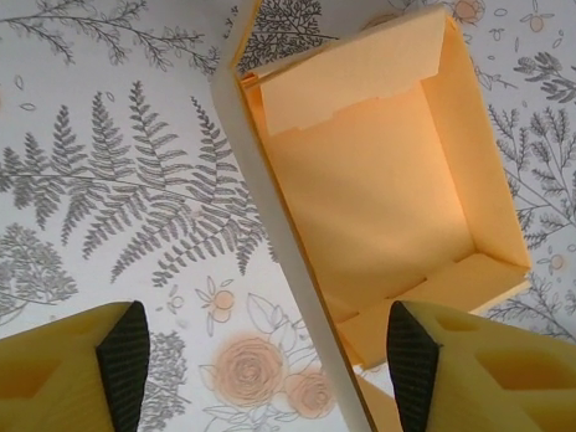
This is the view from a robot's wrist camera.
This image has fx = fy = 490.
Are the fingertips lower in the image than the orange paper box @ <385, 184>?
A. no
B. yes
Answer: B
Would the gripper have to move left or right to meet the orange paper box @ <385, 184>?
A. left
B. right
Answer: B
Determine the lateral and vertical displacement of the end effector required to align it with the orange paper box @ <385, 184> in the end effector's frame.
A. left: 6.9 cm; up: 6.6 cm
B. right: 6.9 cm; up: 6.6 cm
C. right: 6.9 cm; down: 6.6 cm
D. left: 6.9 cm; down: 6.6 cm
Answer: C
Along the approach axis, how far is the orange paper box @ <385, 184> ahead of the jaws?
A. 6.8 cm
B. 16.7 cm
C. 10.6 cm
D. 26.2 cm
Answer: B
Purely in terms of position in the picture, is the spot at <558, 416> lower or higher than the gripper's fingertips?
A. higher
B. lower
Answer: B
